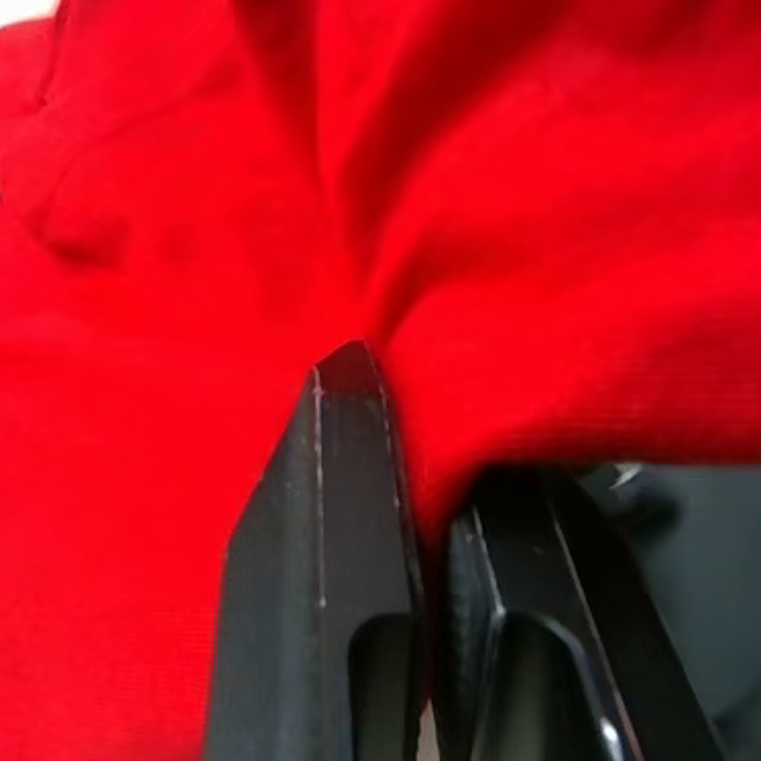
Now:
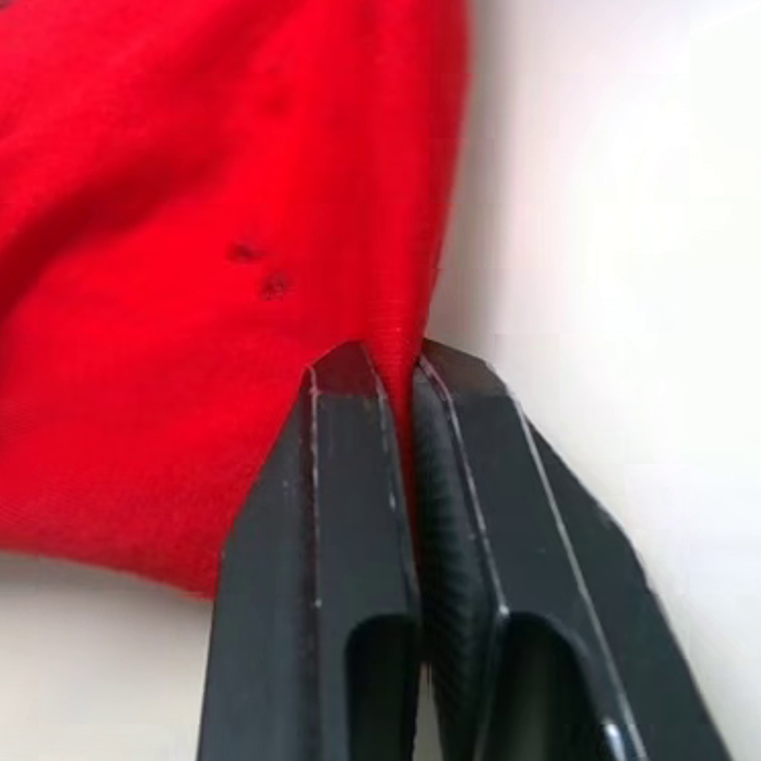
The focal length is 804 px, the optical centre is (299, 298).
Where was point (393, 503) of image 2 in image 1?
on the gripper
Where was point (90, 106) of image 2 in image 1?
out of view
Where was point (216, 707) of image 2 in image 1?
on the gripper
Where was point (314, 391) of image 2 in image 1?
on the gripper
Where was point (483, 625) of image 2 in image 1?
on the gripper
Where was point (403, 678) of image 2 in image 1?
on the gripper
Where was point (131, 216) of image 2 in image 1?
out of view
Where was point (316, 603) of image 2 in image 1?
on the gripper
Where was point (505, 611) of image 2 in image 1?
on the gripper
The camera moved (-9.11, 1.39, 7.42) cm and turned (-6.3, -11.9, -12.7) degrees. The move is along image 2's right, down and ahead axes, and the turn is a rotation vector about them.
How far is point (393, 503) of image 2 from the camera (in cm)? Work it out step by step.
Match in image 1: it moves with the camera, so can't triangulate
Depth ≈ 6.4 cm
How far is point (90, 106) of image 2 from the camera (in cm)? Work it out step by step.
Match in image 1: out of view, so can't triangulate
Depth ≈ 12.7 cm
